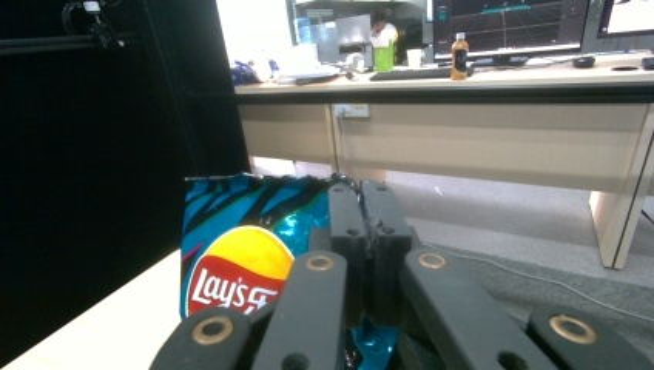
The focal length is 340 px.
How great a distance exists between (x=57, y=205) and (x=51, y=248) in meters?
0.143

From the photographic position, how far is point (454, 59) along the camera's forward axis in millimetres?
1253

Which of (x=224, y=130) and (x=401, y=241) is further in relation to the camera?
(x=224, y=130)

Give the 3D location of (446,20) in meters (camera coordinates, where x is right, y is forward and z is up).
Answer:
(0.541, 1.505, 0.745)

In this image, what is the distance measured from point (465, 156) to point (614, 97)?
62.4 centimetres

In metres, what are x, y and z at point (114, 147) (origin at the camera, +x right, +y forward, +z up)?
(-0.764, 1.204, 0.140)

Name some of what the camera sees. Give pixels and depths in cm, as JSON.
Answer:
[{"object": "crinkled bag", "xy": [235, 267], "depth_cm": 13.7}]

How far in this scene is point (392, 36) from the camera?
1740 millimetres

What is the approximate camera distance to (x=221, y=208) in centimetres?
15.6

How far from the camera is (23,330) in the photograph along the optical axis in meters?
1.060

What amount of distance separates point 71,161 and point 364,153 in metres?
1.116

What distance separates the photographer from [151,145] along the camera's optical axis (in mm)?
1311

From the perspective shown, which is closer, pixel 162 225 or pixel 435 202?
pixel 162 225

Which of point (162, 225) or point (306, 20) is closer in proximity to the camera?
point (162, 225)

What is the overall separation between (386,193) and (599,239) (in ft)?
5.623

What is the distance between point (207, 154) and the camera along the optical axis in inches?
55.38

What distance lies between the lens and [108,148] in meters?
1.189

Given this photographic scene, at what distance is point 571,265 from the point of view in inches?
52.02
